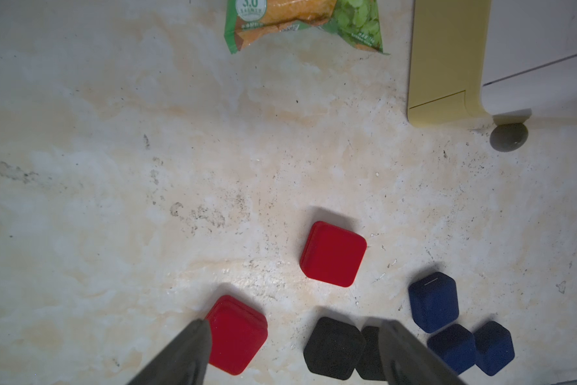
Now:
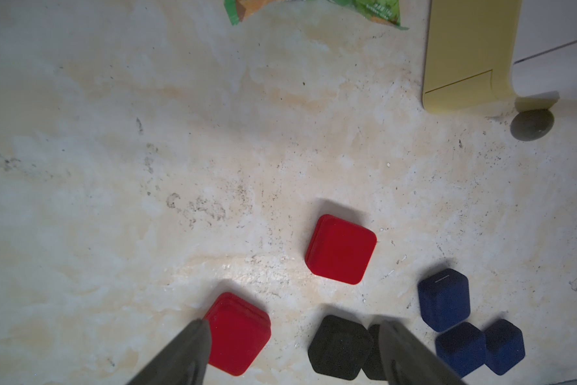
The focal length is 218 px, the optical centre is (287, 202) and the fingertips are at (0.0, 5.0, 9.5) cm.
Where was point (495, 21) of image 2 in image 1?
[466, 48]
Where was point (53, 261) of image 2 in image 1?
[64, 266]
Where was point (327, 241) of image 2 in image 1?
[320, 246]
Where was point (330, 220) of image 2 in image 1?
[322, 227]
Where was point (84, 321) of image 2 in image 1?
[92, 323]
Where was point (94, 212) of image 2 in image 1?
[103, 221]
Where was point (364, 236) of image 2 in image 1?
[356, 241]
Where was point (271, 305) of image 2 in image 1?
[268, 308]
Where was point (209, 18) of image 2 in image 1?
[211, 45]
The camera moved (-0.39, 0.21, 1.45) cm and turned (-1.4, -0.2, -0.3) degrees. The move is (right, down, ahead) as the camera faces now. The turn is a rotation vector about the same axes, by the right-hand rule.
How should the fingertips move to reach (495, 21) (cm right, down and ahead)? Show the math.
Same point in image 1: (466, 48)
Lens distortion: small
With the camera's turn undone = (466, 48) rotated by (1.4, 0.2, 0.3) degrees = (471, 40)
Shift in x = 471 - 495 = -24 px
Pixels from centre = 471 - 287 = 184 px
Depth = (focal length * move right - pixels from centre * move ahead) / shift = (218 * (-0.39) - 184 * 1.45) / (-24) = (-85.02 - 266.8) / (-24) = -351.82 / (-24) = 14.7 cm
Right of the camera ~ 14.0 cm
Down from the camera ~ -11.5 cm
From the fingertips = (right, down, depth) - fingertips = (14.0, -11.5, 14.7) - (0.0, 5.0, 9.5) = (14.0, -16.5, 5.2) cm
Between the fingers? no
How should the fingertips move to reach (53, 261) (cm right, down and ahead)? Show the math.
Same point in image 1: (64, 266)
Lens distortion: small
With the camera's turn undone = (64, 266) rotated by (1.4, 0.2, 0.3) degrees = (67, 259)
Shift in x = 67 - 53 = 14 px
Pixels from centre = 67 - 287 = -220 px
Depth = (focal length * move right - pixels from centre * move ahead) / shift = (218 * (-0.39) - (-220) * 1.45) / 14 = (-85.02 - (-319)) / 14 = 233.98 / 14 = 16.7 cm
Right of the camera ~ -18.1 cm
Down from the camera ~ 4.1 cm
From the fingertips = (right, down, depth) - fingertips = (-18.1, 4.1, 16.7) - (0.0, 5.0, 9.5) = (-18.1, -0.9, 7.2) cm
Between the fingers? no
